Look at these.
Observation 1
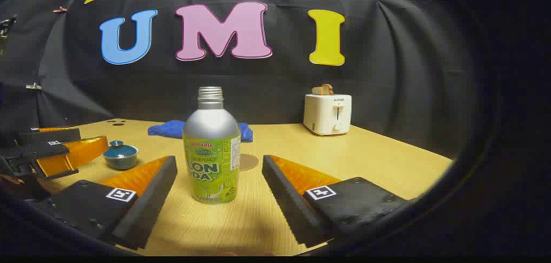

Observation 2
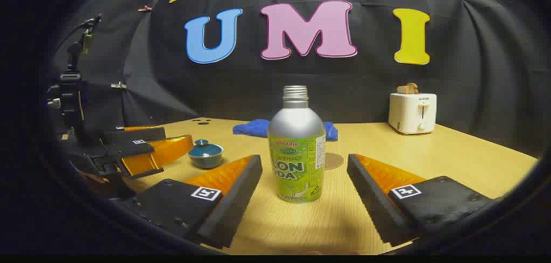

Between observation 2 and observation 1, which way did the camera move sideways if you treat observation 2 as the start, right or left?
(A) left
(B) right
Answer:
(B) right
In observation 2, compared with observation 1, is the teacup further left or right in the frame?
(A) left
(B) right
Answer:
(B) right
